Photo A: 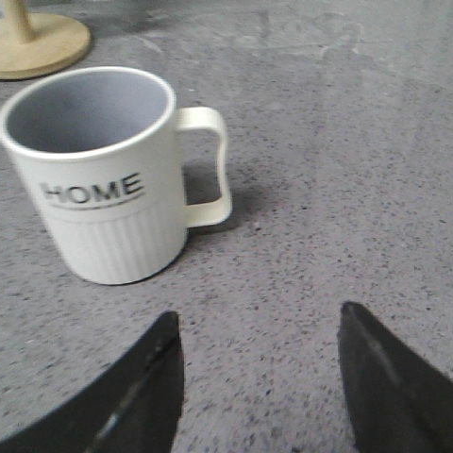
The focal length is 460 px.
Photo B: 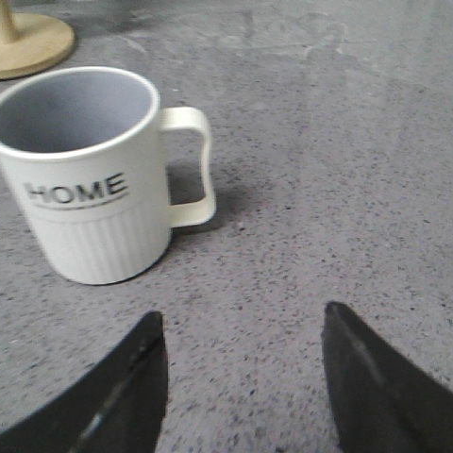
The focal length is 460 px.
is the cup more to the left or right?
left
